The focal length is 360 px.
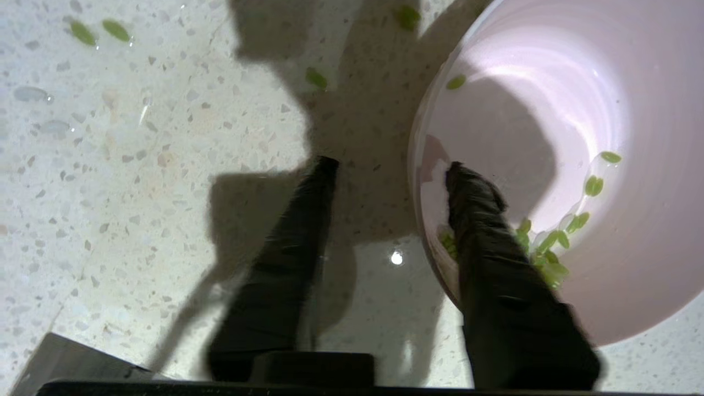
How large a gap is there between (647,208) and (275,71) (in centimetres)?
16.6

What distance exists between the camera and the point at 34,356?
14.7cm

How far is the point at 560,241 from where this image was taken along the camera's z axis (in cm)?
17.0

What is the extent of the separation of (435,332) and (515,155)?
9.5cm

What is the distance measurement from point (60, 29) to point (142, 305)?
0.107 m

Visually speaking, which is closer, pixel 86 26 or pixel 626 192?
pixel 86 26

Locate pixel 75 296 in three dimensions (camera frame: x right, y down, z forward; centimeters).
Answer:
(-11.1, 3.7, 14.4)

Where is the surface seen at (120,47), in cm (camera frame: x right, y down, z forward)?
(-8.3, -5.6, 12.8)

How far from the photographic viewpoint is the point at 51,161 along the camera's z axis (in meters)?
0.132

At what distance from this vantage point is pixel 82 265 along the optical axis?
14.2 cm

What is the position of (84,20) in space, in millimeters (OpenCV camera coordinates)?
(-93, -64, 124)

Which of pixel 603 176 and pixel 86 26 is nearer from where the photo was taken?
pixel 86 26

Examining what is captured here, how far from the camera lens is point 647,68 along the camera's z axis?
0.139 m

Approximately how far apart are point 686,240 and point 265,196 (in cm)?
17.1

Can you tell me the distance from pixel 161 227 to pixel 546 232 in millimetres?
171

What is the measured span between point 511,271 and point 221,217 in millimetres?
111

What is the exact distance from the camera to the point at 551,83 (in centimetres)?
15.2

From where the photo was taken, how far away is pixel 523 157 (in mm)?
157

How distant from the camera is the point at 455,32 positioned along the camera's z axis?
14.9 centimetres

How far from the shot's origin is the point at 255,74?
14.0 cm
